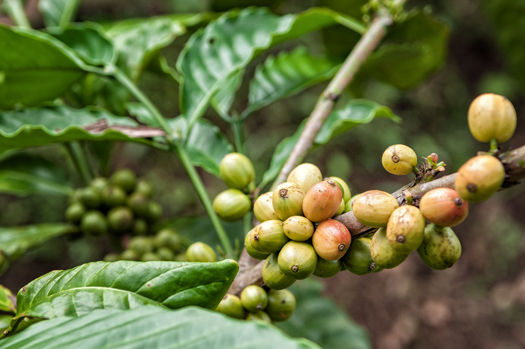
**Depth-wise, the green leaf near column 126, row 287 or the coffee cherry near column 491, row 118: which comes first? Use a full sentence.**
Of the green leaf near column 126, row 287 and the coffee cherry near column 491, row 118, the camera is closer to the coffee cherry.

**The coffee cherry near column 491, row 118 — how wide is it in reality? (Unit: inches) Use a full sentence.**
Measured across, the coffee cherry near column 491, row 118 comes to 0.6 in.

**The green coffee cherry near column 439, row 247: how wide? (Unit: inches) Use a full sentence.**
In reality, the green coffee cherry near column 439, row 247 is 0.5 in wide.

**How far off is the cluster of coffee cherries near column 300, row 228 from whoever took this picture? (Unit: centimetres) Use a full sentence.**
Seen from the camera, the cluster of coffee cherries near column 300, row 228 lies at a depth of 18.3 cm.

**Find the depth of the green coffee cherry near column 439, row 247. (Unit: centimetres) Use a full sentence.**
Along the camera's viewing axis, the green coffee cherry near column 439, row 247 is 16.8 cm out.

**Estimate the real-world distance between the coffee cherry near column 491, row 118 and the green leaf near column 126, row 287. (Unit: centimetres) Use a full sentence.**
The real-world distance between the coffee cherry near column 491, row 118 and the green leaf near column 126, row 287 is approximately 12.2 cm.

